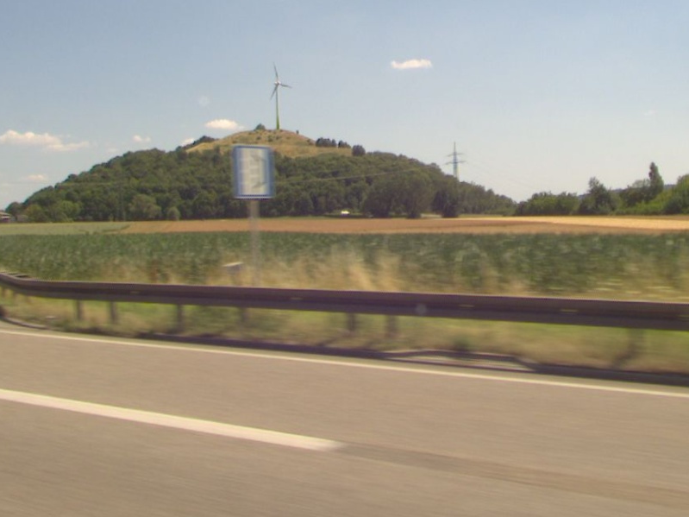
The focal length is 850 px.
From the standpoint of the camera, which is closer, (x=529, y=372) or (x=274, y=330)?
(x=529, y=372)

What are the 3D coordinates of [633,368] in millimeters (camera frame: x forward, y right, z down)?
(9146, 3174, 1164)

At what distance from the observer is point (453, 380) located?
9.25 m

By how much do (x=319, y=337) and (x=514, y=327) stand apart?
2.77 m

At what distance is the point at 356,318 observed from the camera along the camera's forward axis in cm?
1184

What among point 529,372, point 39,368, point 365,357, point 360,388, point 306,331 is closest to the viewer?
point 360,388

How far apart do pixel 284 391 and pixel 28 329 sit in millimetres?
7687

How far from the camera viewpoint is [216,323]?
13.3m

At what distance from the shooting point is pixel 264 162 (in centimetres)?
1403

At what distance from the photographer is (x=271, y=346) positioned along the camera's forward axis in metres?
11.9

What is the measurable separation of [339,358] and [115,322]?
16.2 feet

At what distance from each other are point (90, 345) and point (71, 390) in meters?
3.76

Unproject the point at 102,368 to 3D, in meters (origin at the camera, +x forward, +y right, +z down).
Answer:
(10.30, -2.86, 1.24)

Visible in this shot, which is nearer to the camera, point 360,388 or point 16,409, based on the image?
point 16,409

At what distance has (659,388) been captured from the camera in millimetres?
8534

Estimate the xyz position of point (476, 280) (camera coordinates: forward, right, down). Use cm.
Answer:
(2079, 327, 52)

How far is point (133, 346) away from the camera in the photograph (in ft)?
40.3

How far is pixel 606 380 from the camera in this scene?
9.12 meters

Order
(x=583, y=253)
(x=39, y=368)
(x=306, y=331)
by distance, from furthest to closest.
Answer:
(x=583, y=253) → (x=306, y=331) → (x=39, y=368)

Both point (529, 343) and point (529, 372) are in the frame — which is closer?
point (529, 372)

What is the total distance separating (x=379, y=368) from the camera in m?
10.1

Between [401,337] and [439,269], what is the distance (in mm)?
10084

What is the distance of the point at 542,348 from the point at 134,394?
4752mm
